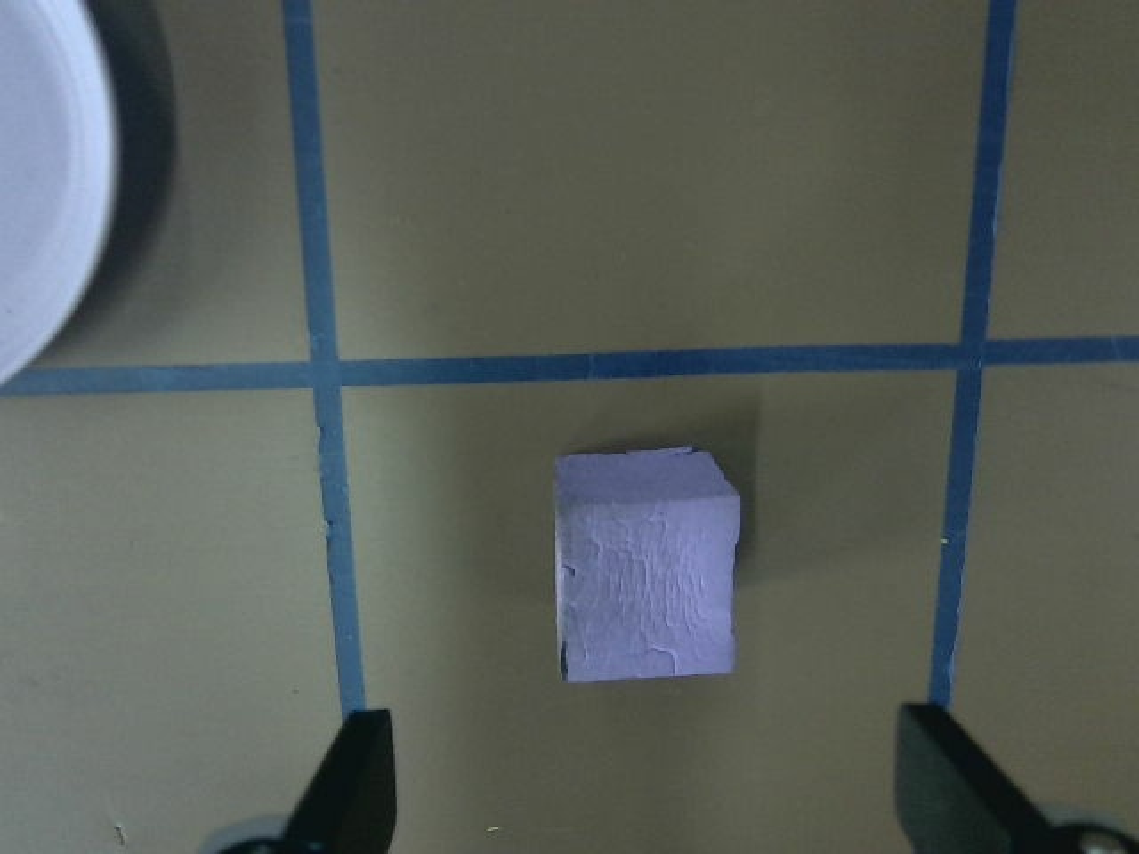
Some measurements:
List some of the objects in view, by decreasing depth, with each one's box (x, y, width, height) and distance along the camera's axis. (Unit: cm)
white round plate: [0, 0, 117, 383]; 27.6 cm
purple foam block: [555, 448, 185, 233]; 25.5 cm

